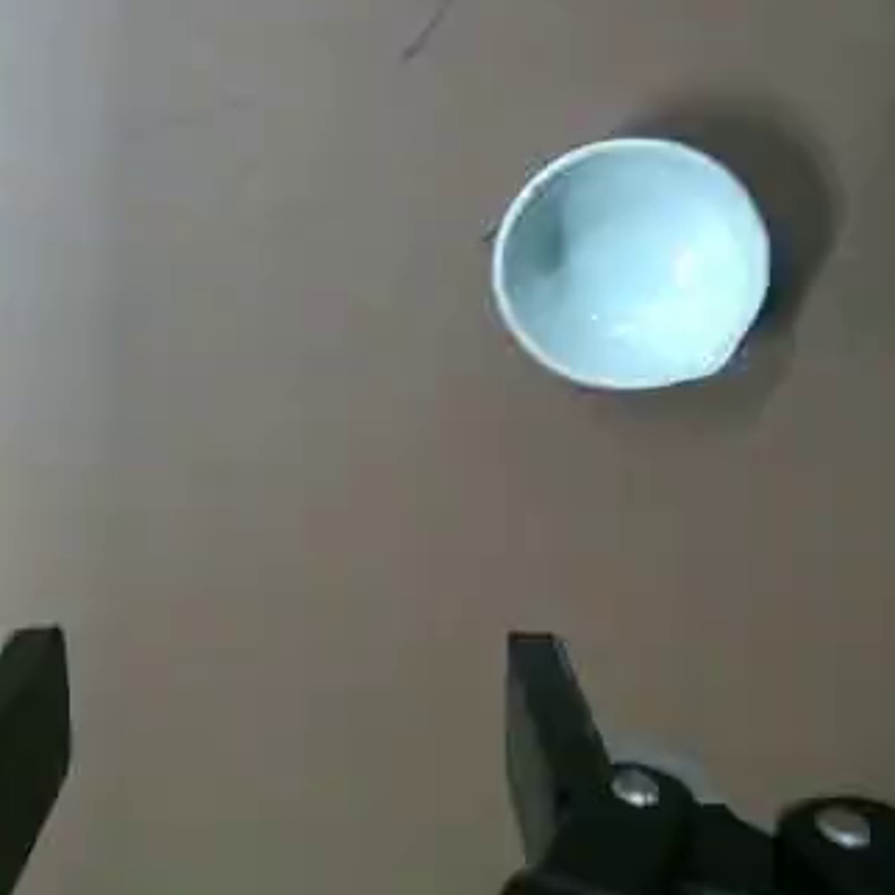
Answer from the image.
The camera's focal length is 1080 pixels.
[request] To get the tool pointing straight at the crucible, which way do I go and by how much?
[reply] Right: 8.2 cm, up: 4.6 cm.
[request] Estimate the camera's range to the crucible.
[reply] 28.2 cm.
